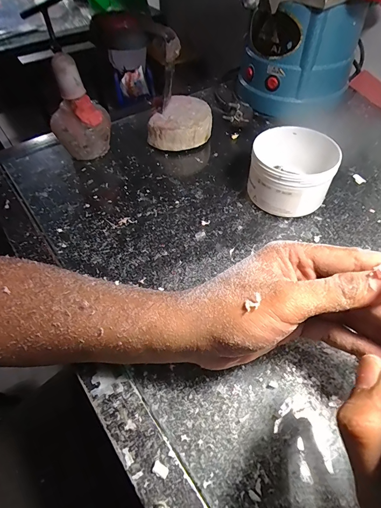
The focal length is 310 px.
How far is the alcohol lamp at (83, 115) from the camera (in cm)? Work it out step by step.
Edges: (51, 61), (108, 150)
Actual size ~ 13.4 cm
Apparent size = sqrt((108 - 51)**2 + (150 - 61)**2) = 106 px
Distance = focal length * actual size / apparent size = 310 * 13.4 / 106 = 39.2 cm
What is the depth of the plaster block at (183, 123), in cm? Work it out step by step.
Edges: (147, 124), (212, 124)
Actual size ~ 9.3 cm
Apparent size = 212 - 147 = 65 px
Distance = focal length * actual size / apparent size = 310 * 9.3 / 65 = 44.4 cm
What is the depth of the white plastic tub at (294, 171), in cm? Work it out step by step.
Edges: (249, 168), (339, 168)
Actual size ~ 10.4 cm
Apparent size = 339 - 249 = 90 px
Distance = focal length * actual size / apparent size = 310 * 10.4 / 90 = 35.8 cm
